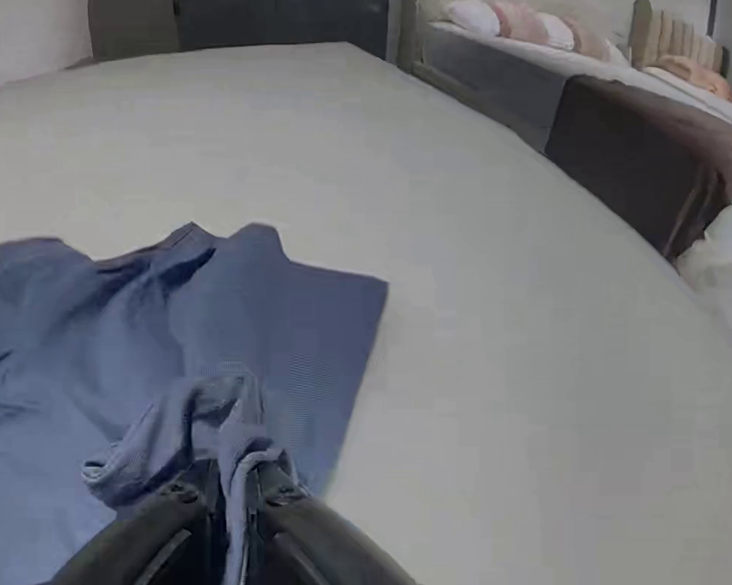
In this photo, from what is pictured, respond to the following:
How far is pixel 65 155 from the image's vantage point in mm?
381

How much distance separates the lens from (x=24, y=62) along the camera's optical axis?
1.660m

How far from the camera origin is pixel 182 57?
2.787 ft

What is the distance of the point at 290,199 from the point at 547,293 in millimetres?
214

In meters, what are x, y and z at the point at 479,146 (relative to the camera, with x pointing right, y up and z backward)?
(0.148, 0.175, -0.503)

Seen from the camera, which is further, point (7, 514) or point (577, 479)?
point (577, 479)

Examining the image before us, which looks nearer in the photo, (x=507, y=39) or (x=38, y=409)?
(x=38, y=409)

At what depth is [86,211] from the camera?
29.5 cm

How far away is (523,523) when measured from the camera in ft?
0.553

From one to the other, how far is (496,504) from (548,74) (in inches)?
69.42

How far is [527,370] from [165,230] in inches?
10.36

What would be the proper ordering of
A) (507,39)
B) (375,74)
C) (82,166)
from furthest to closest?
(507,39) > (375,74) > (82,166)

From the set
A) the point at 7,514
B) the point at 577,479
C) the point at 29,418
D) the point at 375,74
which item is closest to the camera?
the point at 7,514

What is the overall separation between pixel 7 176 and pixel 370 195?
1.302ft

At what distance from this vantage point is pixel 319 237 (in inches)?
11.98

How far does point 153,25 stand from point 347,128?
1.431 meters

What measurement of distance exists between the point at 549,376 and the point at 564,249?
15.2 centimetres

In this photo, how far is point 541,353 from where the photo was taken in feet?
0.815

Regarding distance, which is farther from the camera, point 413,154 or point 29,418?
point 413,154

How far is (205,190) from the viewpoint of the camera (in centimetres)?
33.8

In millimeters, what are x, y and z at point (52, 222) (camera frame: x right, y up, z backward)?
(-254, 59, -277)

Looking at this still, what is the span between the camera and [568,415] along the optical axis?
21.6cm

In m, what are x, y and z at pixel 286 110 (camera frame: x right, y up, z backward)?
(-0.097, 0.246, -0.531)
